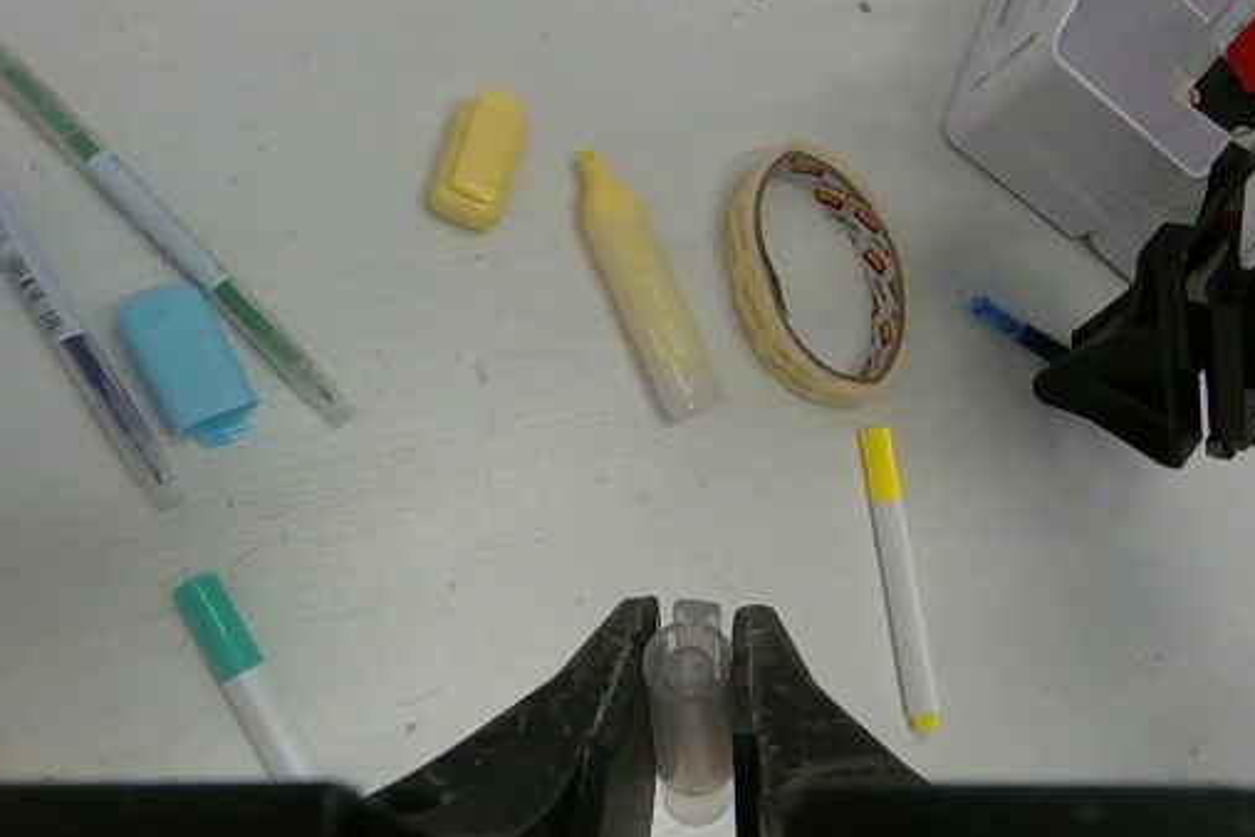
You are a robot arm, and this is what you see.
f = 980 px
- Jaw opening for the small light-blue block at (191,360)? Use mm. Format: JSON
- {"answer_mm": 25}
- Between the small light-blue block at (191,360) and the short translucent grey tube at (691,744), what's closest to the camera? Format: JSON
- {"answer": "short translucent grey tube"}
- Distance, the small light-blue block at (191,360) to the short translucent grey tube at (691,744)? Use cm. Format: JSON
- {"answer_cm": 22}
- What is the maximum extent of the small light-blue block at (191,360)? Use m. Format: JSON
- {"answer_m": 0.05}
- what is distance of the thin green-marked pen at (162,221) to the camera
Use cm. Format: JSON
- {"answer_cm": 28}
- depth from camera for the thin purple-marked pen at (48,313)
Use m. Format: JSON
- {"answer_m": 0.27}
